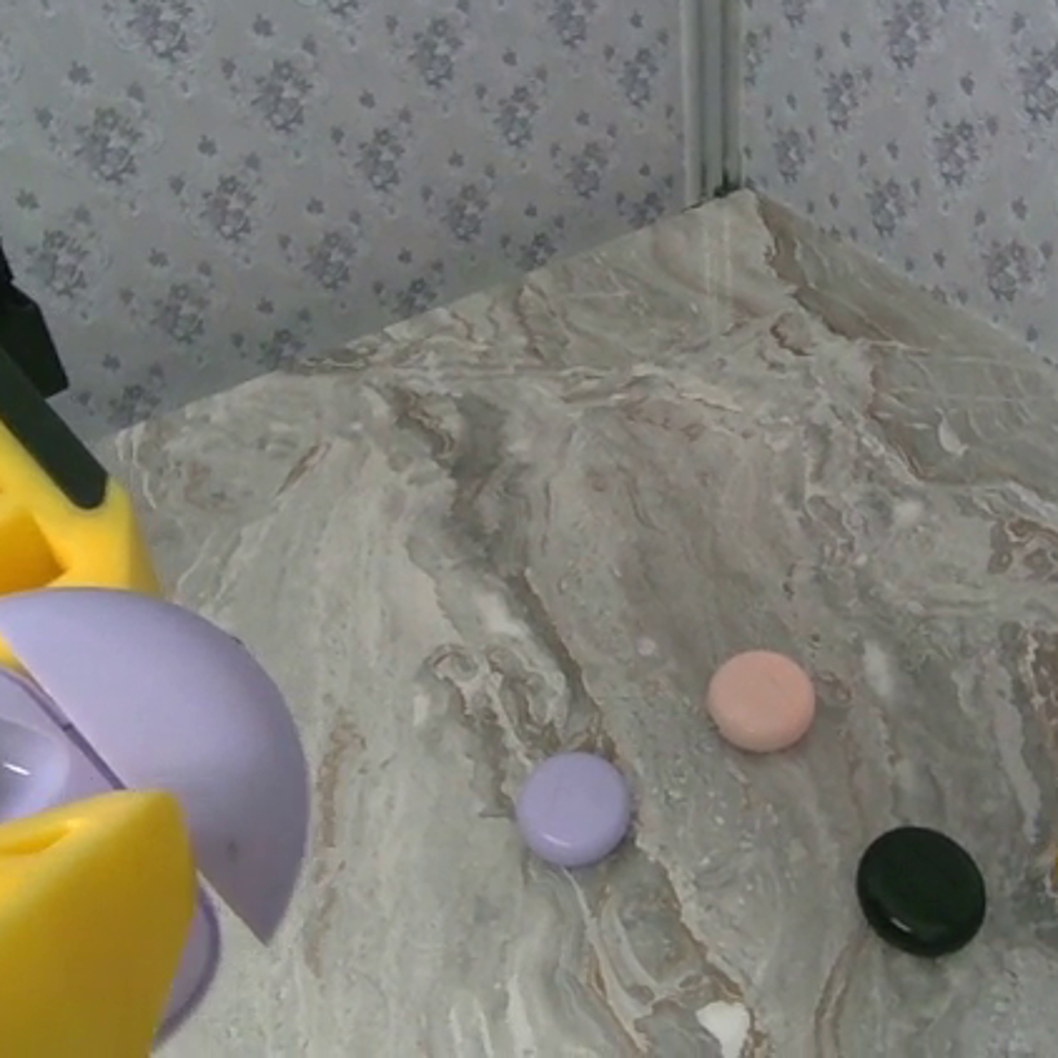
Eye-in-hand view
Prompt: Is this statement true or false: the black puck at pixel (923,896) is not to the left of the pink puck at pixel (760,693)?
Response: true

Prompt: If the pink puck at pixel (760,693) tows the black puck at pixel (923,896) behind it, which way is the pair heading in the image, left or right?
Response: left

